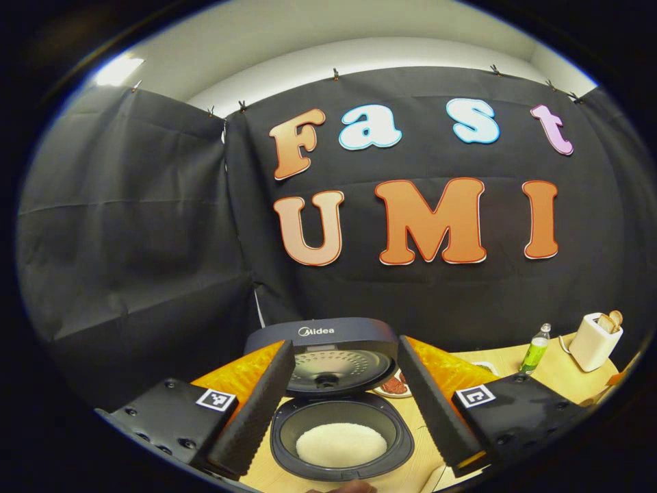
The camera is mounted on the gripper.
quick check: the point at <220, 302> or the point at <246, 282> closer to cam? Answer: point at <220, 302>
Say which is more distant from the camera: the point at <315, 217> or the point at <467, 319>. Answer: point at <315, 217>
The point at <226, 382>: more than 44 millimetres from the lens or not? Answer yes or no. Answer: Yes.
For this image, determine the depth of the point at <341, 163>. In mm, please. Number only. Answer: 751
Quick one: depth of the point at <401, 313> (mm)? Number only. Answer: 700
